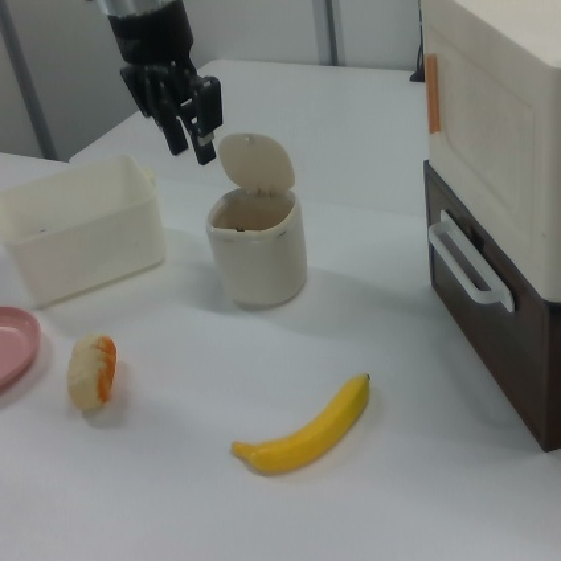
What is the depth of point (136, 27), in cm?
77.3
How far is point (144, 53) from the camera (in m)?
0.789
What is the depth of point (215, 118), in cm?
83.8
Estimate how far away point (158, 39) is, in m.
0.782
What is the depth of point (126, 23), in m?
0.780
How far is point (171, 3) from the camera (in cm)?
80.2
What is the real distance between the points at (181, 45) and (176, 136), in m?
0.130
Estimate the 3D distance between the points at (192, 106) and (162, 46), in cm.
7.6
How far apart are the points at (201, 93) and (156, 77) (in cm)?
7.0
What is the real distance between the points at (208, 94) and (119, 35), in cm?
10.3
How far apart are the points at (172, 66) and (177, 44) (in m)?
0.024
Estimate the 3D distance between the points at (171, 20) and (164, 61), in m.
0.040
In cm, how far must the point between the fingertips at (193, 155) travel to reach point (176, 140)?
2.7
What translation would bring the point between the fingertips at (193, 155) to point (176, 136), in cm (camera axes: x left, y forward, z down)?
2.0, 0.5, -2.1
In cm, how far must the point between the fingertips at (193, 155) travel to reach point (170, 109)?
5.7
